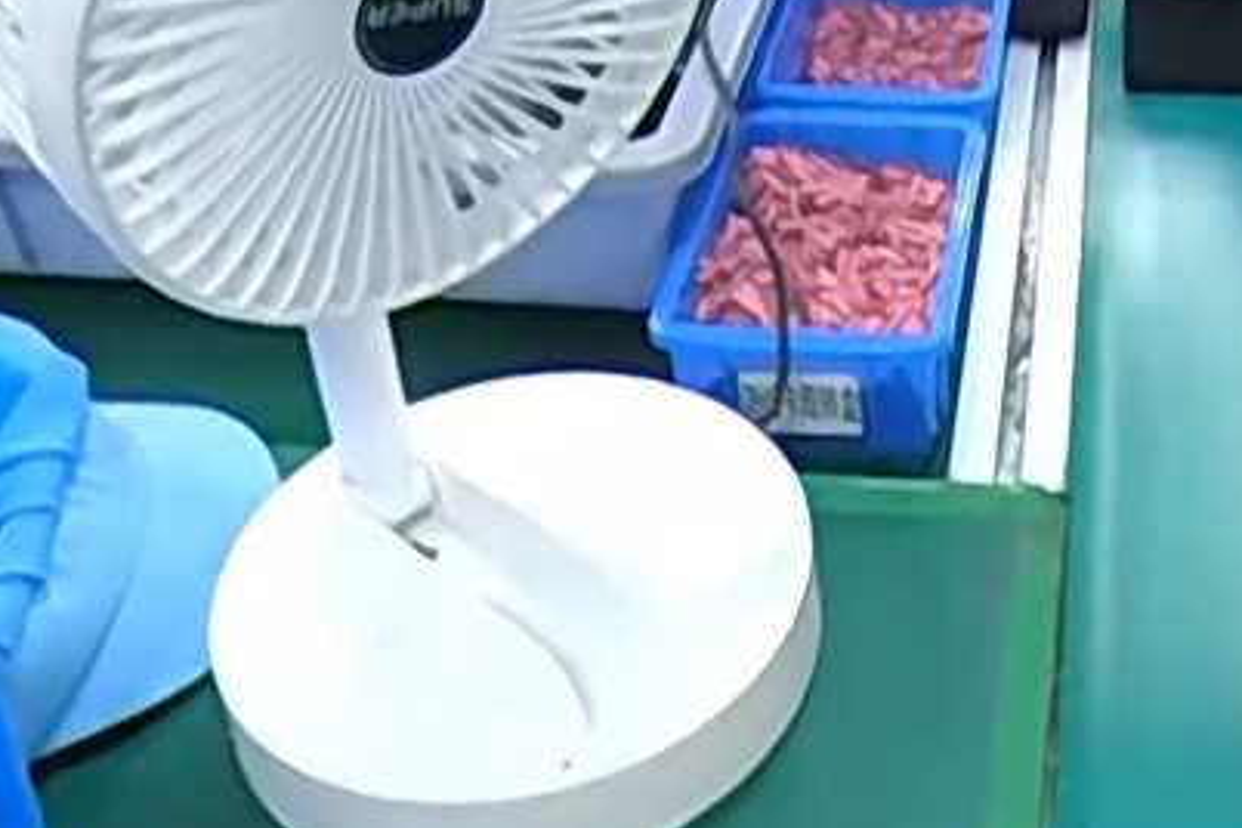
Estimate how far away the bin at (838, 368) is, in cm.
62.3
